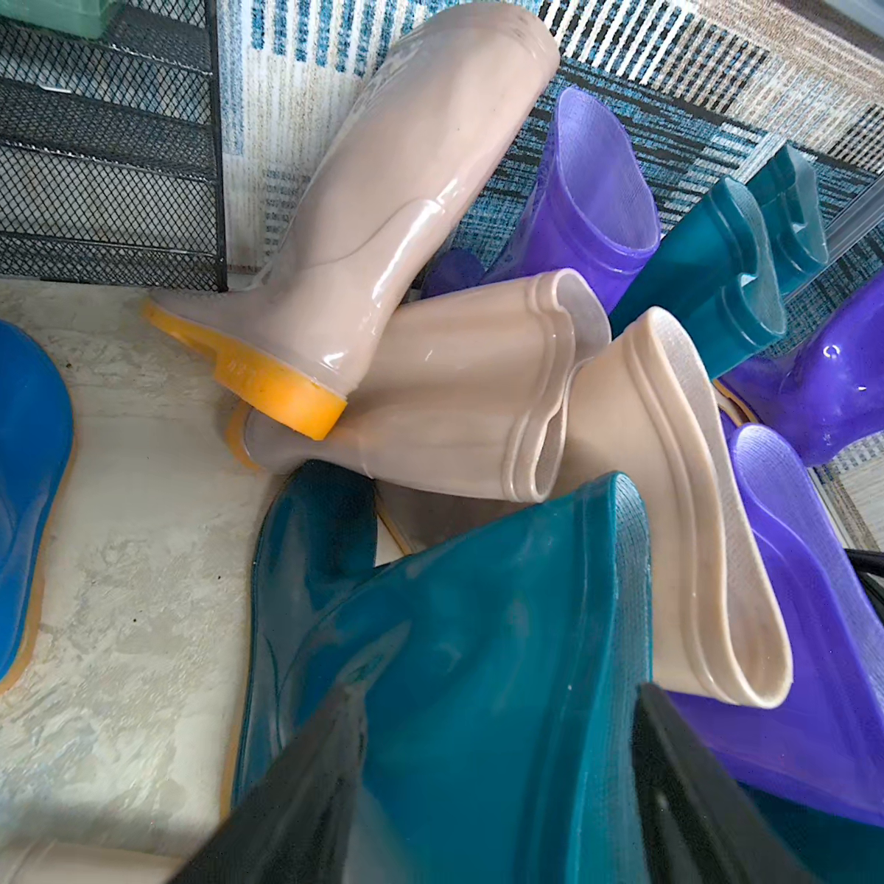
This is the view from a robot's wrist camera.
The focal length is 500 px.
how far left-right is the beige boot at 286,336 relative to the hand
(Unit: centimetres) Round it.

12 left

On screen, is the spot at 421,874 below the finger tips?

yes

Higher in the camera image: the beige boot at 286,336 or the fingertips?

the beige boot at 286,336

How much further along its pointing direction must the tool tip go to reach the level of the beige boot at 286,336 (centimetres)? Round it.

22

